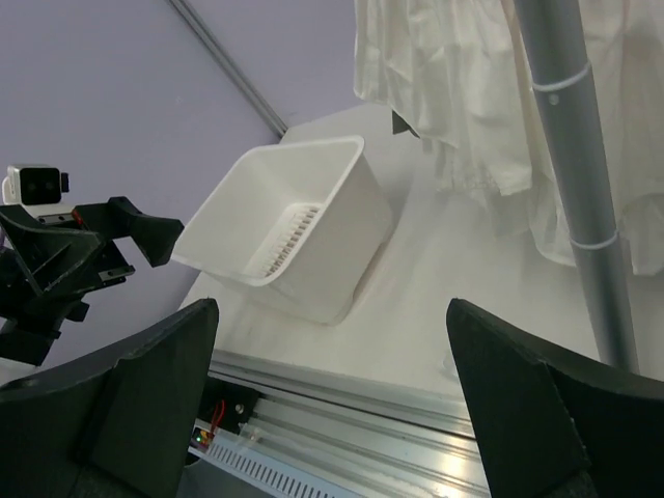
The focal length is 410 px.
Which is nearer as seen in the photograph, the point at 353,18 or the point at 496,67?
the point at 496,67

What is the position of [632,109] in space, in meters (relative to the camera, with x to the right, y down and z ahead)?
(0.177, -0.086, 0.240)

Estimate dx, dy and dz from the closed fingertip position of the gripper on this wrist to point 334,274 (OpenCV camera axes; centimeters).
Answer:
(-0.1, 1.1, 45.1)

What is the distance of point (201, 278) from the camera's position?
0.973 metres

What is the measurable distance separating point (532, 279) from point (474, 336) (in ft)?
1.448

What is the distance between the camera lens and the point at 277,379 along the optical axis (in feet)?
2.113

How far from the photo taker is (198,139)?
3.363 ft

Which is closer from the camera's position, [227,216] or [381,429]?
[381,429]

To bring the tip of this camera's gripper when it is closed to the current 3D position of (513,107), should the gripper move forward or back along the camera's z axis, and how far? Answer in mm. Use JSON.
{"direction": "forward", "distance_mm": 126}

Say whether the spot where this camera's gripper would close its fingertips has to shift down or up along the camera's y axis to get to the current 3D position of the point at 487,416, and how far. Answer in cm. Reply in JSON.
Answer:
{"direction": "down", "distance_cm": 2.5}

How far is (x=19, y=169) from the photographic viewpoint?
1.380ft

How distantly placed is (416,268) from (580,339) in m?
0.245

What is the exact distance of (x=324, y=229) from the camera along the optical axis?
1.839 ft

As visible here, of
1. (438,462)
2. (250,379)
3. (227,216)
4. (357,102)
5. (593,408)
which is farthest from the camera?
(357,102)

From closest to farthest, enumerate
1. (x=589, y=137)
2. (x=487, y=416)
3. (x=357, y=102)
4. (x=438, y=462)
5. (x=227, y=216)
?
(x=487, y=416)
(x=589, y=137)
(x=438, y=462)
(x=227, y=216)
(x=357, y=102)

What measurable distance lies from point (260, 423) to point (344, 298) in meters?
0.226

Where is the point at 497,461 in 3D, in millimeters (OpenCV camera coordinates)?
(42, 54, 104)

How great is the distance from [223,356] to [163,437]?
0.685m

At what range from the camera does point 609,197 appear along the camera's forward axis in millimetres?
194

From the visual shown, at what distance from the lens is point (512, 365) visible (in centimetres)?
9.5

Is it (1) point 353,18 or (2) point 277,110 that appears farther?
(2) point 277,110

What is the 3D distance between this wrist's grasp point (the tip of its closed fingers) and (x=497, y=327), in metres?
0.060

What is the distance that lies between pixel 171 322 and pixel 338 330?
52.9 cm

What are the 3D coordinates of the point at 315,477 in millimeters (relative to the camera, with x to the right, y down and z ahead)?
(-25, 280, 504)

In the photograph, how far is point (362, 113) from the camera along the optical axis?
1.029m

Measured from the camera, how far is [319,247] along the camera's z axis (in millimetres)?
556

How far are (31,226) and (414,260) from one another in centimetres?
48.5
